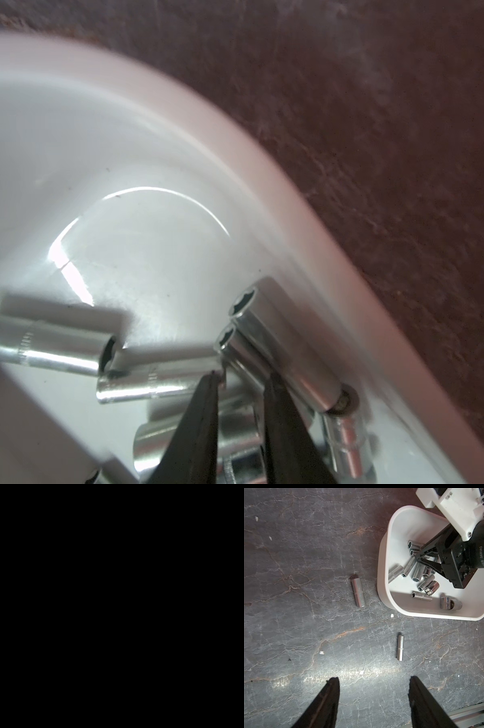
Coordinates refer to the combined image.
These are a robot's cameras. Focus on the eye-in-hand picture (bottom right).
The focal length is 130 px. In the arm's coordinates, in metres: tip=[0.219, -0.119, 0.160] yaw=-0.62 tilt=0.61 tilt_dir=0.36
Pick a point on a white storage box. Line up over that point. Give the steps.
White storage box: pixel (432, 614)
Where the gripper would land: (342, 640)
Error right in the image ≈ 0.136 m
Error up in the image ≈ 0.040 m
Image right, in the arm's axes = (cos(yaw), sin(yaw)) = (cos(-0.62), sin(-0.62)) = (0.814, -0.581)
Image up, in the arm's axes = (-sin(yaw), cos(yaw)) = (0.581, 0.814)
Move = error right · image right + error up · image up = 0.136 · (0.814, -0.581) + 0.040 · (0.581, 0.814) = (0.134, -0.046) m
Target = tip + move = (0.219, -0.119) + (0.134, -0.046) = (0.353, -0.165) m
Length of the move = √(0.134² + (-0.046)²) = 0.142 m
Lined up to begin with (within 0.02 m)? 0.142 ≥ 0.02, so no
